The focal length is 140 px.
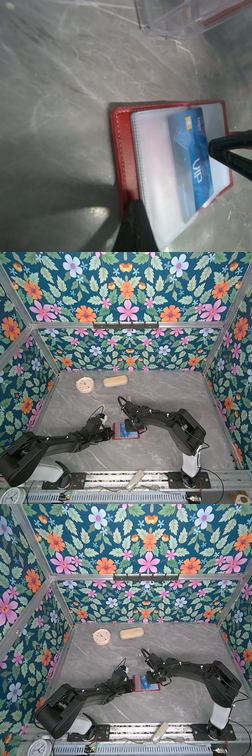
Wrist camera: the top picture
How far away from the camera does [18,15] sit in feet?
0.240

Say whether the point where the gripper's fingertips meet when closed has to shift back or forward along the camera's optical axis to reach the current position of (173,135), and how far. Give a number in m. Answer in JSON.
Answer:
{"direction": "forward", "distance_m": 0.018}

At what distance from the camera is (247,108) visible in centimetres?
21.8

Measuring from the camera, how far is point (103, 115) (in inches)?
3.63

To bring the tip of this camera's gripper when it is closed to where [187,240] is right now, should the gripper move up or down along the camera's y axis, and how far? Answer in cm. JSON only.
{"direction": "down", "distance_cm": 5.1}

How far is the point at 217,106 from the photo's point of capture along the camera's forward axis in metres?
0.153

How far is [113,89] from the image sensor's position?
0.096m

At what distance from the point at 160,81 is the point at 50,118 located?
0.085m

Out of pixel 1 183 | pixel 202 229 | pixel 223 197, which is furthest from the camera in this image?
pixel 223 197

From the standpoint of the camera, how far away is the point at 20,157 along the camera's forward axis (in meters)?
0.071

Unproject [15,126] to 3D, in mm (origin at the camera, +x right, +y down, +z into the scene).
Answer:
(-52, 0, 71)

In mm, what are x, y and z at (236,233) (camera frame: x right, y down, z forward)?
(157, 142, 185)

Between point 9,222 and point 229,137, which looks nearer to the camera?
point 9,222

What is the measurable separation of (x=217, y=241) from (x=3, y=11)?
260mm

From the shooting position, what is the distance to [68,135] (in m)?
0.082

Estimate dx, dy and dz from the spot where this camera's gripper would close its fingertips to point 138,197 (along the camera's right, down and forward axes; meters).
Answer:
(0.002, -0.005, 0.004)

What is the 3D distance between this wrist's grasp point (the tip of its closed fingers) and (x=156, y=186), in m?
0.021

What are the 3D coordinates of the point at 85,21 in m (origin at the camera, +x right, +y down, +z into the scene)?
(-0.025, -0.061, 0.089)

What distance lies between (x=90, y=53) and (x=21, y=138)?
0.192 feet

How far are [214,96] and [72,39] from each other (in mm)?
159

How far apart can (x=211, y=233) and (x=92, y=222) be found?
0.481 feet

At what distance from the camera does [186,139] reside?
119mm

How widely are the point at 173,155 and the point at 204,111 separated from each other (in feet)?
0.200

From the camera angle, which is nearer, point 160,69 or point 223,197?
point 160,69

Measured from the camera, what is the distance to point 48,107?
0.255 ft

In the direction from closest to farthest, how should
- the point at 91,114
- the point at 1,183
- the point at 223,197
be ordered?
the point at 1,183 < the point at 91,114 < the point at 223,197
